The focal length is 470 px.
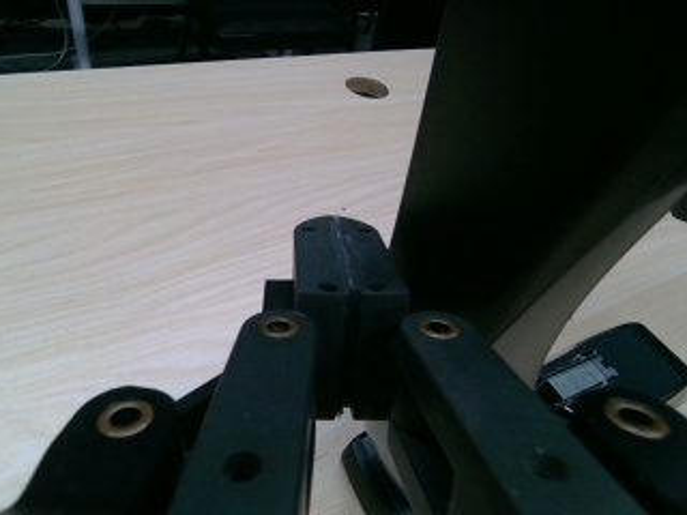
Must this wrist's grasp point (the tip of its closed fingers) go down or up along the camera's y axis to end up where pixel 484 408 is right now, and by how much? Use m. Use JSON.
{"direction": "down", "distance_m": 0.017}

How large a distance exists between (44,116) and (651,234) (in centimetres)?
53.5

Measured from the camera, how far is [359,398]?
91mm

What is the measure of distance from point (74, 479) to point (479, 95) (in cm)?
8.4

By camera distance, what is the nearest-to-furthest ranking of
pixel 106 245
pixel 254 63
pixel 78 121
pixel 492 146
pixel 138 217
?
pixel 492 146 → pixel 106 245 → pixel 138 217 → pixel 78 121 → pixel 254 63

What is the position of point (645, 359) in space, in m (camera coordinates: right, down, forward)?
(0.186, 0.063, 0.306)

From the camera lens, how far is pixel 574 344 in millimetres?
322

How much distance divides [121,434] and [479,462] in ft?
0.14

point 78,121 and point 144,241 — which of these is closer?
point 144,241

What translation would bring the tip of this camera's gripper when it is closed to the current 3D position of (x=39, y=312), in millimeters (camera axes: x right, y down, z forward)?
(-171, 29, 135)

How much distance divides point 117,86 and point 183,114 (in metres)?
0.08

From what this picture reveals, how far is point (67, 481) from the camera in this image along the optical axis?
0.05 m

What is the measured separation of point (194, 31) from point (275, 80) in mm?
855

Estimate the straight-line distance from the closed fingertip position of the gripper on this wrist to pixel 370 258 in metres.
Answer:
0.02

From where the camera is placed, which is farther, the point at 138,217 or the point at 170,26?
the point at 170,26

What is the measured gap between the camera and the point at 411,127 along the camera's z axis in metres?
0.48

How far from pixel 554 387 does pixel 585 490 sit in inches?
8.39

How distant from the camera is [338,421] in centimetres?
24.6

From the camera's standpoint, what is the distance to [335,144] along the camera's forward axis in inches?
16.91

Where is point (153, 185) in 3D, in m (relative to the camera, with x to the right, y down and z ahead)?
(-0.143, -0.054, 0.339)

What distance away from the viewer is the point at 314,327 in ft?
0.25

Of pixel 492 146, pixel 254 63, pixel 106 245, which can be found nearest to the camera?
pixel 492 146

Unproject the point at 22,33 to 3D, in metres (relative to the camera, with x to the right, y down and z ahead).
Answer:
(-1.187, -0.832, 1.608)

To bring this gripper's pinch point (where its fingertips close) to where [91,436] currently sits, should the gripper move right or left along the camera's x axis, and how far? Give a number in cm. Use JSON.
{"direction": "left", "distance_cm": 3.0}

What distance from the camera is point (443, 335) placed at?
0.252ft

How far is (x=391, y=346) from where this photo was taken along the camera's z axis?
0.282 feet
